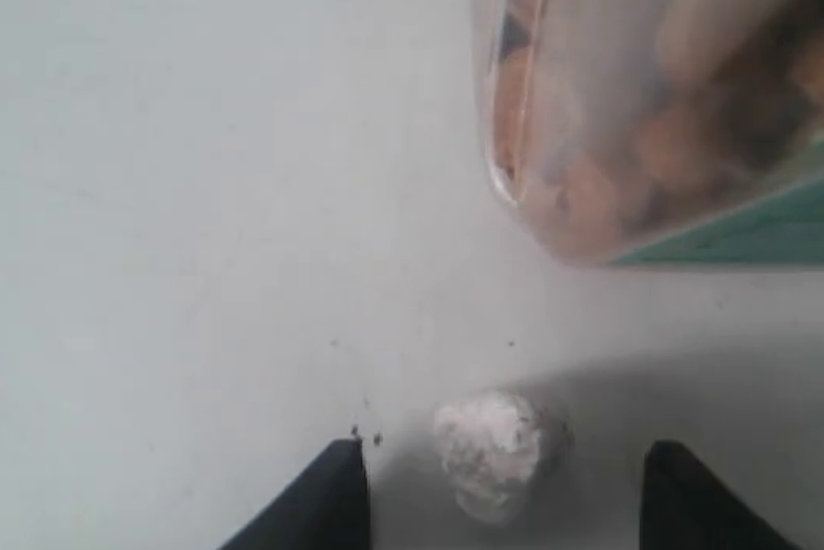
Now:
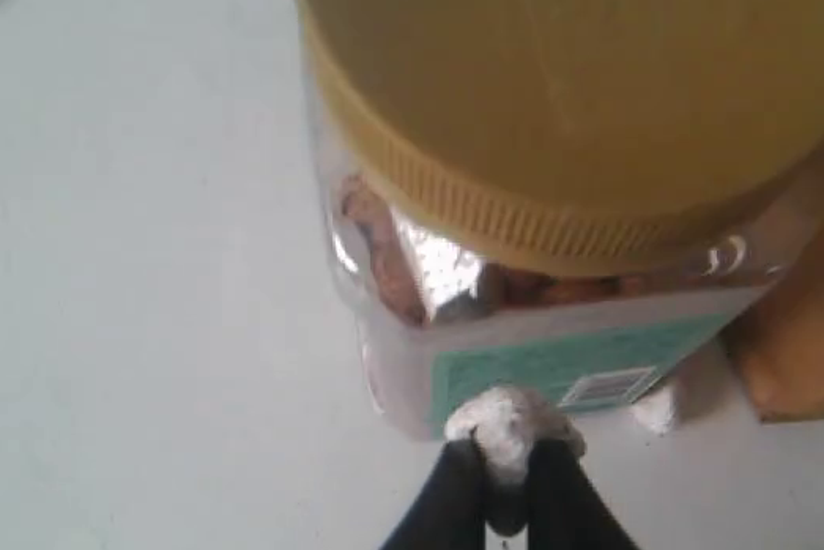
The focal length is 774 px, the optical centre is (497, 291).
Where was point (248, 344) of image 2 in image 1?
[249, 6]
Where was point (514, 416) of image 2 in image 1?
moved
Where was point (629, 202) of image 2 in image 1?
out of view
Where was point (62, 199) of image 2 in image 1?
out of view
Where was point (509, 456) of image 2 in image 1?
moved
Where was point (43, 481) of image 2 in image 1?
out of view
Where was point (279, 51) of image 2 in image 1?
out of view
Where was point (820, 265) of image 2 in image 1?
out of view
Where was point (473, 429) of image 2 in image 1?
moved
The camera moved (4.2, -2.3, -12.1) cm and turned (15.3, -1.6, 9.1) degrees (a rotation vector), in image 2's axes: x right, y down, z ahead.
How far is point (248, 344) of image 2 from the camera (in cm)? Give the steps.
Match in image 1: (249, 6)
Lens distortion: small
Corrected for the turn = (249, 6) rotated by (-15.3, 1.6, -9.1) degrees = (261, 263)
Shift in y = 263 - 344 = -81 px
Pixels from centre = 263 - 291 = -28 px
Depth = (focal length * move down - pixels from centre * move ahead) / shift = (774 * (-2.3) - (-28) * (-12.1)) / (-81) = (-1780.2 - 338.8) / (-81) = -2119 / (-81) = 26.2 cm
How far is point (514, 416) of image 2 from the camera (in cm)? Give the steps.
Match in image 1: it moved, so can't triangulate
Depth by eye ≈ 11.6 cm
